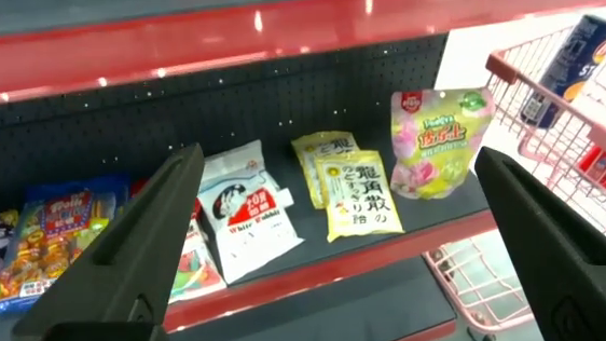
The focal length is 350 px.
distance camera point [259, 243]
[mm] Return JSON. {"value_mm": 568}
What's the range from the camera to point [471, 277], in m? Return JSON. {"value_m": 1.067}
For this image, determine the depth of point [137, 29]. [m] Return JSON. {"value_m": 0.249}
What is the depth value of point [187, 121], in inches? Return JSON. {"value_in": 25.7}
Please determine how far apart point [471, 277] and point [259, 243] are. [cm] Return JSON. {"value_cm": 80.2}
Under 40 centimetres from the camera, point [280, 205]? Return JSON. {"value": false}
